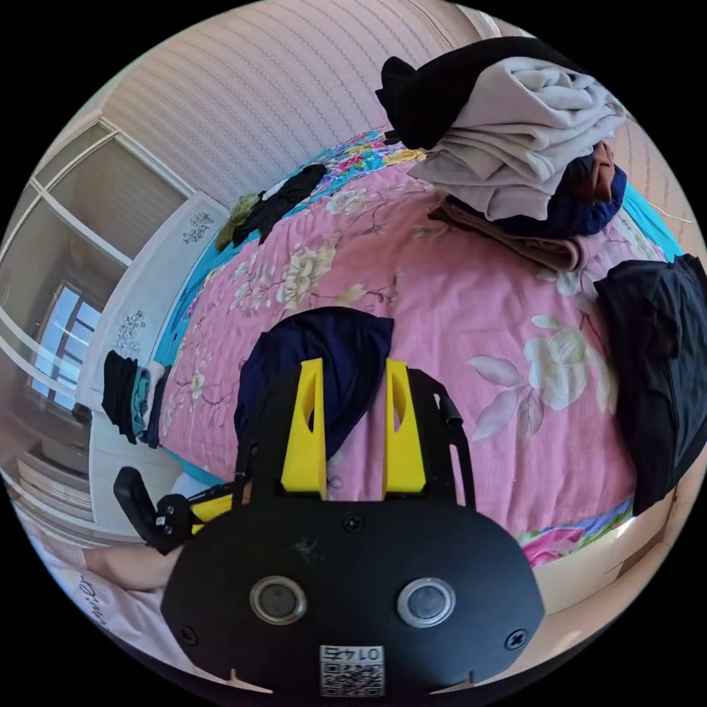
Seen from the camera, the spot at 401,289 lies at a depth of 0.252 m.
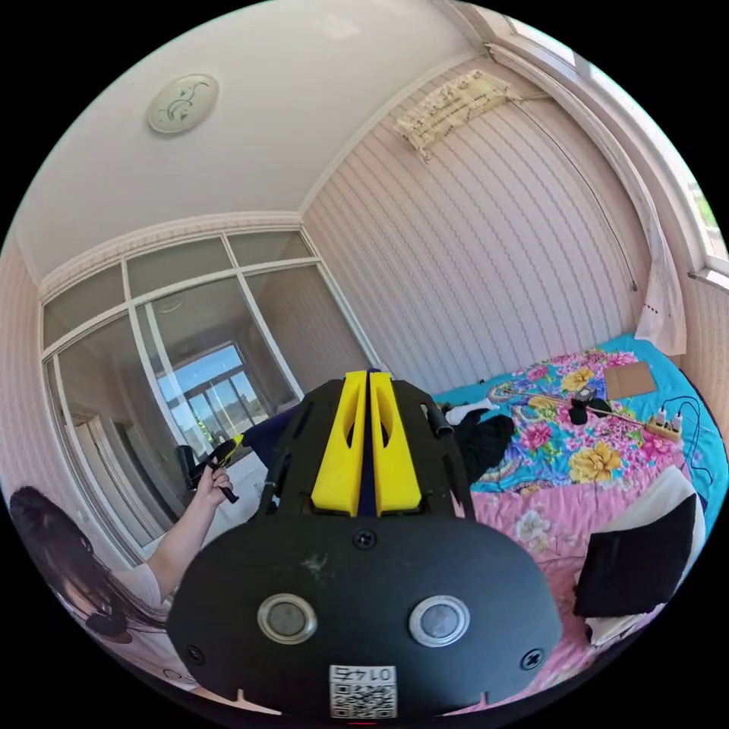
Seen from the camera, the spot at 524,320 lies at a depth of 1.266 m.
